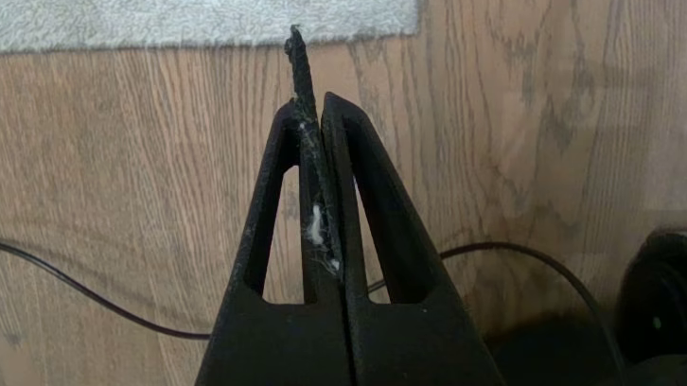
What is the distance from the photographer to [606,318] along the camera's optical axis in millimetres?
604

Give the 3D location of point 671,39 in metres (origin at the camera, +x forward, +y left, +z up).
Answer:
(0.484, -0.243, 0.116)

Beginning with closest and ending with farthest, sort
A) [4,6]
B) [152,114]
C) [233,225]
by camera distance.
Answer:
1. [4,6]
2. [152,114]
3. [233,225]

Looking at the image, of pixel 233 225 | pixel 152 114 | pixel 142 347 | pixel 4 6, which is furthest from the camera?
pixel 142 347

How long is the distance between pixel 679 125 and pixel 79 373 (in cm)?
58.1

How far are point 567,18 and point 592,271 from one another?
0.774ft

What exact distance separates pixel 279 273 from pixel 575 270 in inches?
10.36

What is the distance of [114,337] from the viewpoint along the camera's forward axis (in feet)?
1.89

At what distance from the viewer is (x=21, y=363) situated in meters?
0.58

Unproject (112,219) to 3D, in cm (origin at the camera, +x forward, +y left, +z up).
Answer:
(51.5, 20.0, -2.3)

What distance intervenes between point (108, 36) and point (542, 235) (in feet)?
1.30

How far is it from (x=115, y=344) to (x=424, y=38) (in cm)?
40.1

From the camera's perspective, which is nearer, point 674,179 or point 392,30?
point 392,30

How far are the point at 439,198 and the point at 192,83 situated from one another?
0.23 meters

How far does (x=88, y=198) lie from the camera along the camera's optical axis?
0.50 metres

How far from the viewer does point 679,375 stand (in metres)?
0.40

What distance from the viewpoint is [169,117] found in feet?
1.56

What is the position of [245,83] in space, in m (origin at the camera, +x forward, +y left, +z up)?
(0.470, 0.077, 0.084)

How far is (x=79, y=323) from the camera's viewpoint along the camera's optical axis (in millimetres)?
566

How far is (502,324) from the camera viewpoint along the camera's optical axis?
60.6 cm

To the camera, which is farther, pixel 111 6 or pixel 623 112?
pixel 623 112

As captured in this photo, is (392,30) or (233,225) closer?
(392,30)

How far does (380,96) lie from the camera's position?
1.595 feet
